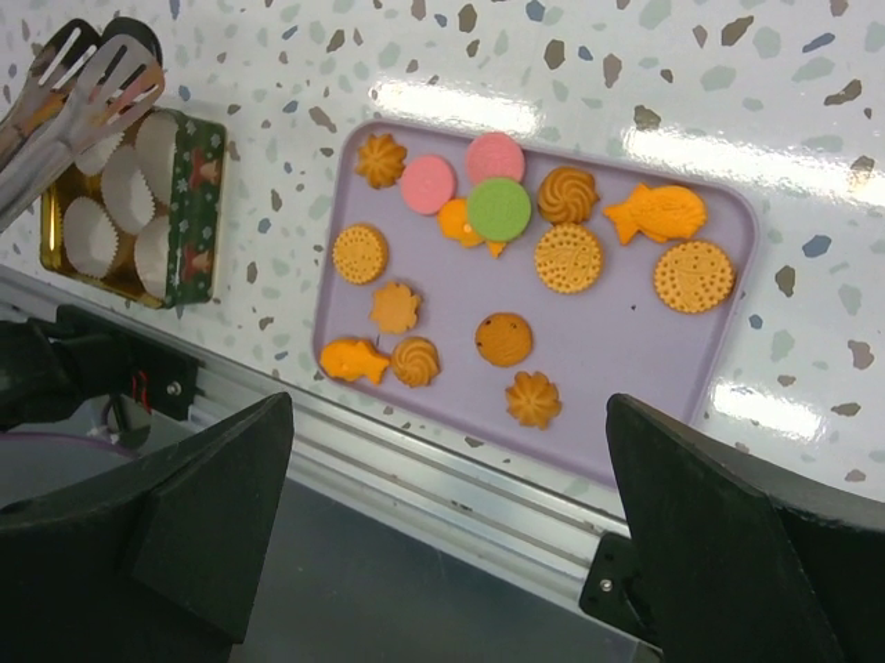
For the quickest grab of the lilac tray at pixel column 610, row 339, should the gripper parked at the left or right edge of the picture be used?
right
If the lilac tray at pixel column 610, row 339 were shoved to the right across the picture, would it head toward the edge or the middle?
the edge
